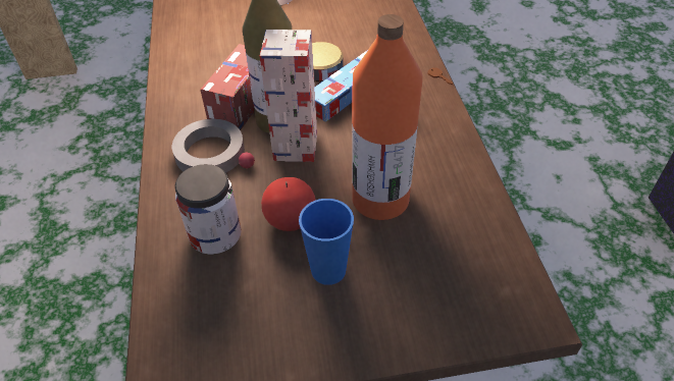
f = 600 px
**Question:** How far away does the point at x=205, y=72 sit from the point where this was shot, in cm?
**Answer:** It's about 114.0 centimeters away.

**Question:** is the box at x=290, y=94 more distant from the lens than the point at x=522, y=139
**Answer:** No.

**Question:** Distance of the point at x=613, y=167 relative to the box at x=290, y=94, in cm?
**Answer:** They're about 172.8 centimeters apart.

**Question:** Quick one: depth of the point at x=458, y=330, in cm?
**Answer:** The point at x=458, y=330 sits about 76.9 centimeters away.

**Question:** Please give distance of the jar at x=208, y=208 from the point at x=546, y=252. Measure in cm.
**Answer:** Around 146.4 centimeters.

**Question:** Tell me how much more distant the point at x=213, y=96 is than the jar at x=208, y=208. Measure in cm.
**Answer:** 20.1 centimeters, approximately.

